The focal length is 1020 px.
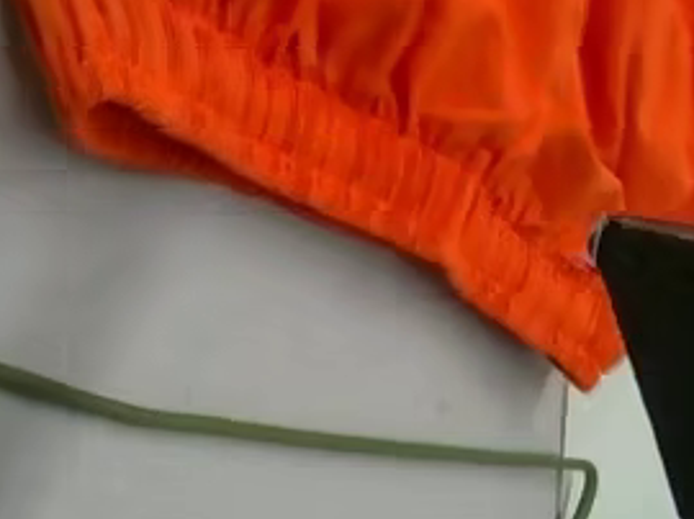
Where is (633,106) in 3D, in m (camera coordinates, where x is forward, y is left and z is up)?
(0.288, -0.078, 0.043)

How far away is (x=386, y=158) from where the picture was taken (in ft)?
0.712

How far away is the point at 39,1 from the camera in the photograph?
0.146 metres

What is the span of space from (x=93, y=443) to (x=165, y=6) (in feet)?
0.242

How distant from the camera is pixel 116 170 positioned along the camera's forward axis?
172mm

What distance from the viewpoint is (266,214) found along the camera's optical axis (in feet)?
0.680

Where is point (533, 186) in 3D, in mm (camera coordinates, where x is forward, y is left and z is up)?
(261, -46, 19)

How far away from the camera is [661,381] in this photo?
0.316 ft

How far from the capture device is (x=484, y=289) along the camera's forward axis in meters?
0.263

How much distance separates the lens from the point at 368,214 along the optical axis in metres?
0.217

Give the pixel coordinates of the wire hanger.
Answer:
(258, 435)

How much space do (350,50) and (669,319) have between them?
12.0cm

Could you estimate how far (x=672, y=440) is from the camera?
95 millimetres

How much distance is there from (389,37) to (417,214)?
43mm
